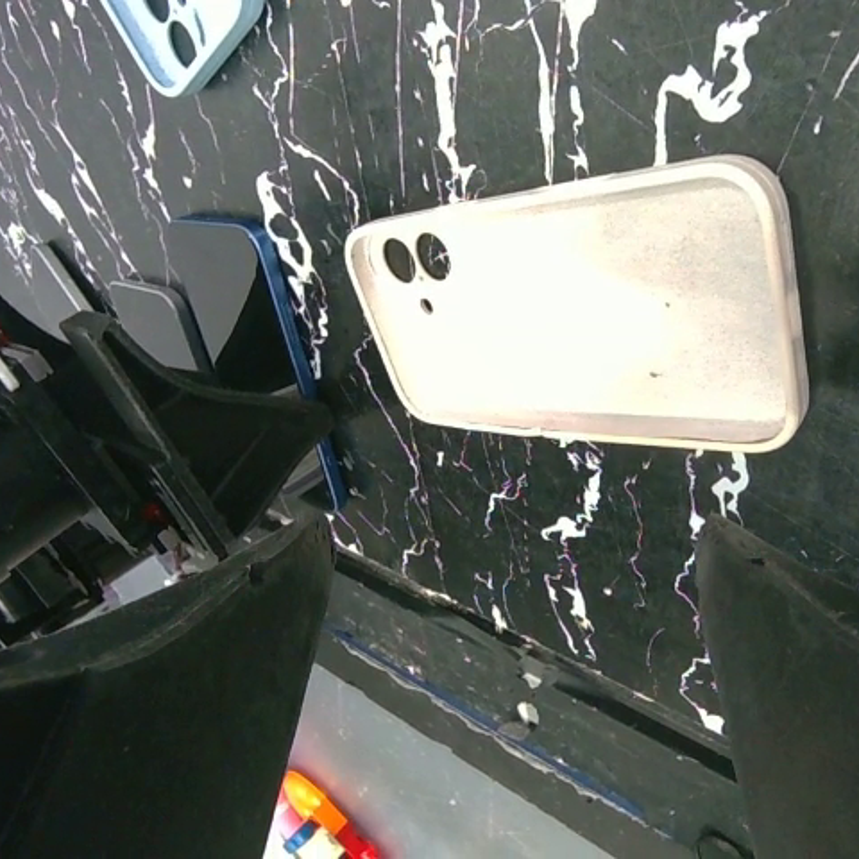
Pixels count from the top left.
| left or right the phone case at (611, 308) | right |
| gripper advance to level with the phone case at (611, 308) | 7.8 cm |
